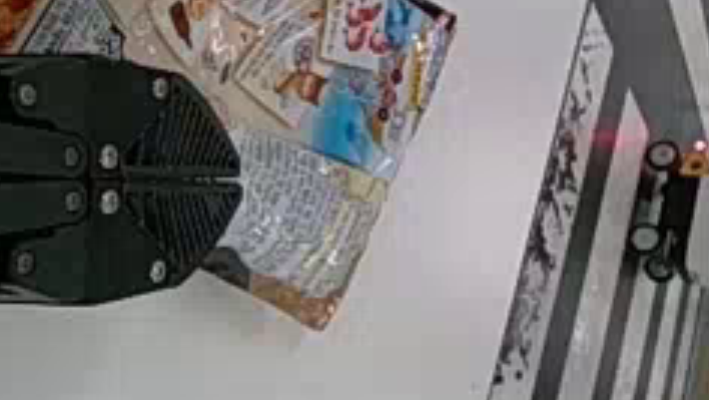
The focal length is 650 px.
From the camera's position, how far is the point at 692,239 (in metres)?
3.326

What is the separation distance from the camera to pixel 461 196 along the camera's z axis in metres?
0.475

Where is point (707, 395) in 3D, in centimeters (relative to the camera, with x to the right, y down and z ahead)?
(354.7, 197.7, 620.5)

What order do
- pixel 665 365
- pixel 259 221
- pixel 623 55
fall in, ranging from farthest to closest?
pixel 665 365 > pixel 623 55 > pixel 259 221

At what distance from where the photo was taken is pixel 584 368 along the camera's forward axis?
124.27 inches

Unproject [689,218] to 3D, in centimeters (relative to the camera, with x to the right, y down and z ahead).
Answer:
(184.9, 10.3, 339.5)

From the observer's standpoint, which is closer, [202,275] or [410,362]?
[202,275]

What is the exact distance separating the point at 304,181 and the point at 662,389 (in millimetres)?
5169

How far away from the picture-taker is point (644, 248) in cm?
344.8

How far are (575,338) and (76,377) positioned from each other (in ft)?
9.911

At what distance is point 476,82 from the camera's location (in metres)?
0.477

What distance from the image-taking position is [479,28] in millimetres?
472

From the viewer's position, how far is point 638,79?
336.5cm

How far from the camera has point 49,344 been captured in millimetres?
253

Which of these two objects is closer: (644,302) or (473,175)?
(473,175)

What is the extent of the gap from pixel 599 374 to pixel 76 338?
3.513 m

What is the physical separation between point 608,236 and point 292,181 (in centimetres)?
323.2

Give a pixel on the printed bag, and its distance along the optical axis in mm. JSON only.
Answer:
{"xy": [292, 88], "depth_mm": 289}
